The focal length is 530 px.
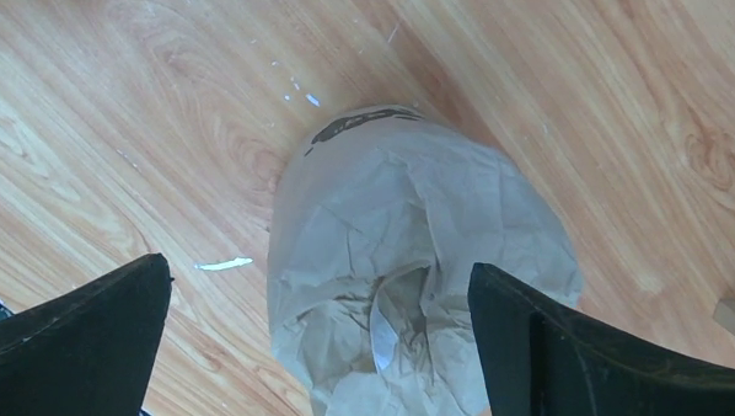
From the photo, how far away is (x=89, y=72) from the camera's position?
25.2 centimetres

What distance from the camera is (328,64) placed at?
268mm

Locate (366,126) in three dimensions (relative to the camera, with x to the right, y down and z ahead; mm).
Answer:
(-1, -35, 224)

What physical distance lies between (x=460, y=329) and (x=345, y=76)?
14.7 cm

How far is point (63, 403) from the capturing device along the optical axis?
9.0 cm

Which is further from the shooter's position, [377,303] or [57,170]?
[57,170]

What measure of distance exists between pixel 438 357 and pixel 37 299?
239 millimetres

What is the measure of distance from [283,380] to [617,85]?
262 mm

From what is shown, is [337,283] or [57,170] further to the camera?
[57,170]

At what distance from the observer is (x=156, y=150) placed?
0.889 ft

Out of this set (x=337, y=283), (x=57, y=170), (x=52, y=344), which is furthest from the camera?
(x=57, y=170)

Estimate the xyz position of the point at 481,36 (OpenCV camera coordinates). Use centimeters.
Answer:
(5.8, -8.8, 27.3)

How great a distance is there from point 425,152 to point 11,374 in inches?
5.36

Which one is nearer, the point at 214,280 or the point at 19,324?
the point at 19,324

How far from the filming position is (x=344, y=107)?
0.28 metres

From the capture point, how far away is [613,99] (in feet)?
0.97

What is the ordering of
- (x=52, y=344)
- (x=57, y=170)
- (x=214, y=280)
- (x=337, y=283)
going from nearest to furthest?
(x=52, y=344)
(x=337, y=283)
(x=57, y=170)
(x=214, y=280)

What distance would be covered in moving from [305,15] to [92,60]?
107 millimetres

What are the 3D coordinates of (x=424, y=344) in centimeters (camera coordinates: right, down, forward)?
(1.9, 4.7, 18.3)

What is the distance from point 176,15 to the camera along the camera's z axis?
0.25 meters

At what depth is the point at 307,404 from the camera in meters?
0.34

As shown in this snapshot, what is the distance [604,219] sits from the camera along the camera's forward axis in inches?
12.67

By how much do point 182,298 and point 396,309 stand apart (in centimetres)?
17.2
